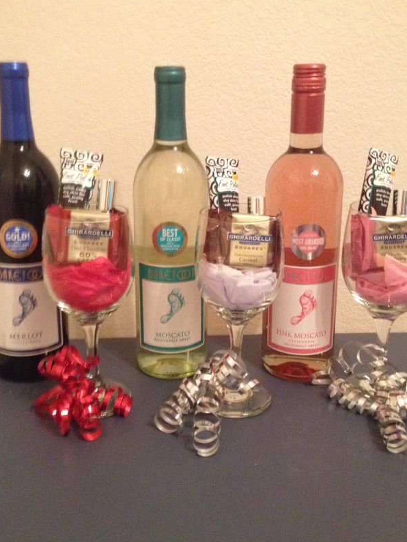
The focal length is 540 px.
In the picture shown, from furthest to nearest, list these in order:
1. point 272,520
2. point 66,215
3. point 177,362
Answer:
point 177,362
point 66,215
point 272,520

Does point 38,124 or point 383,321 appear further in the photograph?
point 38,124

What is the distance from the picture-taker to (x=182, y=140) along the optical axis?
0.58m

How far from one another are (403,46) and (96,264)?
0.52 metres

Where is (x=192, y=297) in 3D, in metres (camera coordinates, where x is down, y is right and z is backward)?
(0.03, -0.01, -0.62)

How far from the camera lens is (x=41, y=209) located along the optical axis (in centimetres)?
58

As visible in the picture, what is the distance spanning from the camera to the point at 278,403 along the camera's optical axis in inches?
23.5

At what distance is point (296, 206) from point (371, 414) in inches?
9.3

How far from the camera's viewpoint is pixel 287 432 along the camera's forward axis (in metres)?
0.55

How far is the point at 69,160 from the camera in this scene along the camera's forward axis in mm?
548

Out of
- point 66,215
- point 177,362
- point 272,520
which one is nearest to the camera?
point 272,520

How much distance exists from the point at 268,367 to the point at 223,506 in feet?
0.79

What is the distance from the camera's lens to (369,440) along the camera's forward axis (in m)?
0.53

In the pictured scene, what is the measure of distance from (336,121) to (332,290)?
27cm

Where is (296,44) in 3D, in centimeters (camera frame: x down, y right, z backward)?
(-31, 12, -72)

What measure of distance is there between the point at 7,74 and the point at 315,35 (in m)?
0.41

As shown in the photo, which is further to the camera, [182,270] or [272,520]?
[182,270]

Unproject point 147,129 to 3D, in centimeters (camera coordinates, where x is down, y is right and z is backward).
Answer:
(-20, -8, -75)

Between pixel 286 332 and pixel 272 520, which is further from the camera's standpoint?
pixel 286 332

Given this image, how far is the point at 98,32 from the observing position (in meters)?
0.71

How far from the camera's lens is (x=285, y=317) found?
614 mm

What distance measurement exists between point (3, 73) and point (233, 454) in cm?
44

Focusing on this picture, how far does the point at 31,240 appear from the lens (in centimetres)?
58
